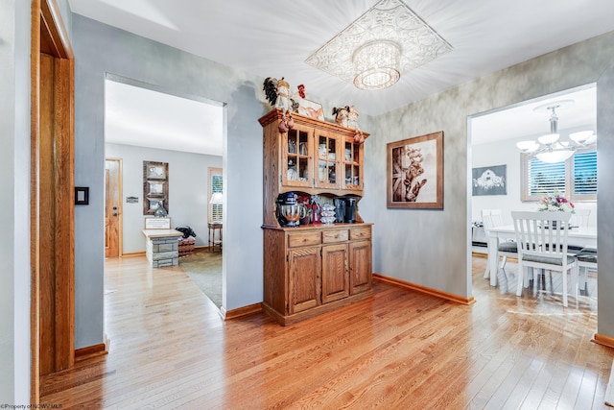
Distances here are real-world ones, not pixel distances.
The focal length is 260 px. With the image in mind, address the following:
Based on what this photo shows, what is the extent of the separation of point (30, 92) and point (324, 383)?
6.93ft

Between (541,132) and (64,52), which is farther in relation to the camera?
(541,132)

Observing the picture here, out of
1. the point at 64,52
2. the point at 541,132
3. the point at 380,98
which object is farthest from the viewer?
the point at 541,132

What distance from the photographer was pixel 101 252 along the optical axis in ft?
6.64

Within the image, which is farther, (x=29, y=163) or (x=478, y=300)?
(x=478, y=300)

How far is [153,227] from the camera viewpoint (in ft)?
19.5

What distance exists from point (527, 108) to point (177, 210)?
7.10 m

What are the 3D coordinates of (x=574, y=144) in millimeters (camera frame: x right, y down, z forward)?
(4700, -1063, 4516)

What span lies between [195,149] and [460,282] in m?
5.96

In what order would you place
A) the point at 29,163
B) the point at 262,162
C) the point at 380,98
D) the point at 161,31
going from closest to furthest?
the point at 29,163, the point at 161,31, the point at 262,162, the point at 380,98

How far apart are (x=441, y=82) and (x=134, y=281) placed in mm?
4965

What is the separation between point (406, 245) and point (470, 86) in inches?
82.0

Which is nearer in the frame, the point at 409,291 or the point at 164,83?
the point at 164,83

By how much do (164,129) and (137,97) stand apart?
1.31 metres

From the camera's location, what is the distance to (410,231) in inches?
140

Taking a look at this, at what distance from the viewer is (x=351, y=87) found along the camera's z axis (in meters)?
3.09

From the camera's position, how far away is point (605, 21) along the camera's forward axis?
1.98 meters

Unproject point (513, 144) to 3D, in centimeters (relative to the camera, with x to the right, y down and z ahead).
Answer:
(433, -127, 538)

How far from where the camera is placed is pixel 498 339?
2.21 metres

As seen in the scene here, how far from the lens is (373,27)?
2008 mm

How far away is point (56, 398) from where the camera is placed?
5.02 feet

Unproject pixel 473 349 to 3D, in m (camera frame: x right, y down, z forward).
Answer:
(1.34, 1.16, 2.07)

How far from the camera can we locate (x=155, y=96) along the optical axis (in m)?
3.29
